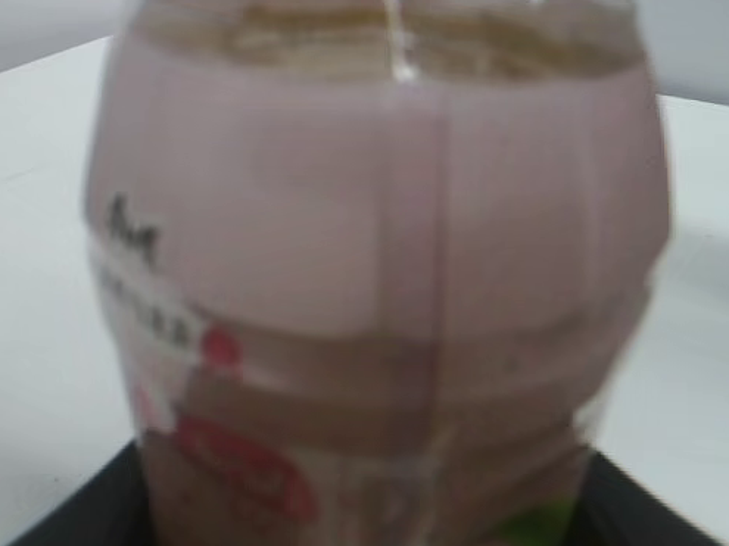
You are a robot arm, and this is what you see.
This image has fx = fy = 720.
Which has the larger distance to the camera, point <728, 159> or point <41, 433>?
point <728, 159>
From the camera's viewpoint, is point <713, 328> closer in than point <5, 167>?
yes
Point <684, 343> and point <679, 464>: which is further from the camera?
point <684, 343>
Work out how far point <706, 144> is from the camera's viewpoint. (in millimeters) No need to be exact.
about 402 mm
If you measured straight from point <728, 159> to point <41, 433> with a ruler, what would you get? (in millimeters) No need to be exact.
about 351 mm
